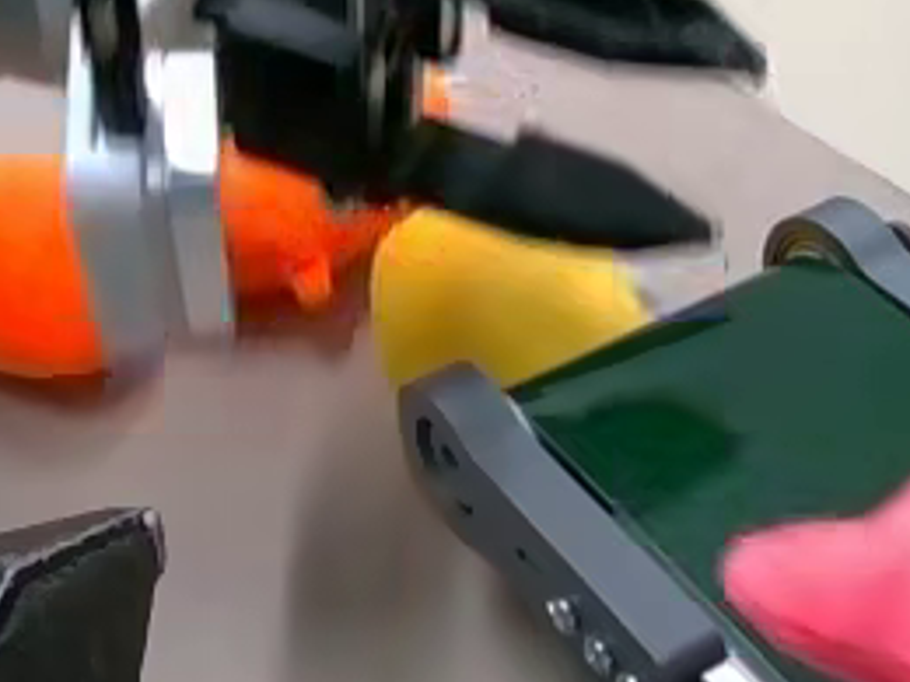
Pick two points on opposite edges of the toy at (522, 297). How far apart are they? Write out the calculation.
True span ~ 6.9 cm
Opposite edges: (372, 297), (638, 297)
Apparent span = 638 - 372 = 266 px
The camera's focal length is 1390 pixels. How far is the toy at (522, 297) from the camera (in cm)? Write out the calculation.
Depth = focal length * true span / apparent span = 1390 * 6.9 / 266 = 36.1 cm
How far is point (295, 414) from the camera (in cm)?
37.6
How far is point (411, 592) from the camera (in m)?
0.328
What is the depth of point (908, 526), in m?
0.211
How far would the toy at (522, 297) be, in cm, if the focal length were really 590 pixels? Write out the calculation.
Depth = focal length * true span / apparent span = 590 * 6.9 / 266 = 15.3 cm
